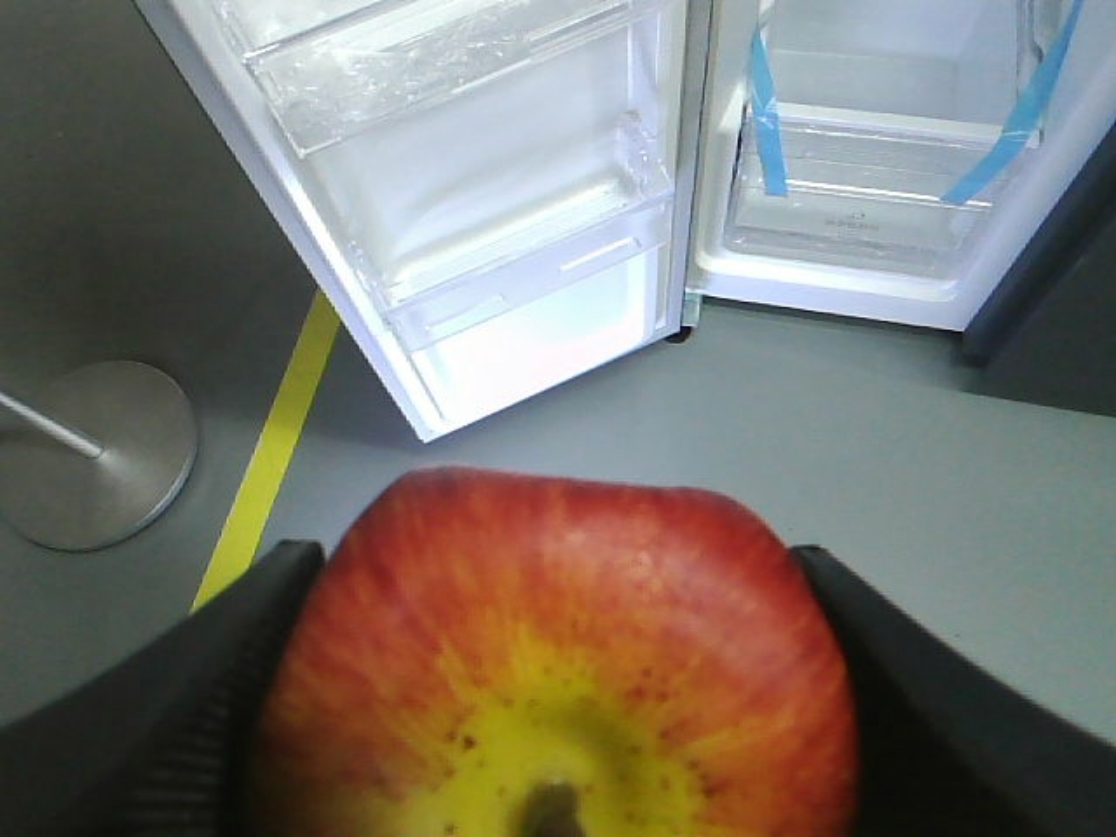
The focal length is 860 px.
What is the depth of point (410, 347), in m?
0.857
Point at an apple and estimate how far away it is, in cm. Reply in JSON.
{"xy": [525, 654], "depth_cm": 8.7}
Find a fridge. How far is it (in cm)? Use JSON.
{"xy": [517, 187], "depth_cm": 76.9}
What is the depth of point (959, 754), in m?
0.070
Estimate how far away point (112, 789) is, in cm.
6.2
